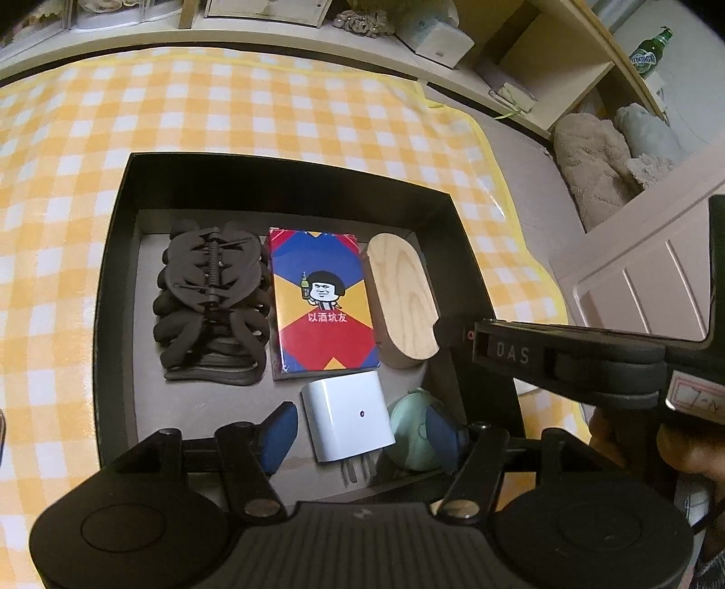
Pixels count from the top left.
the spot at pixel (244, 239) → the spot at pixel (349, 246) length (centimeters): 8.3
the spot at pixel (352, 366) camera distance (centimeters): 18.9
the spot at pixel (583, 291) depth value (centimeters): 38.8
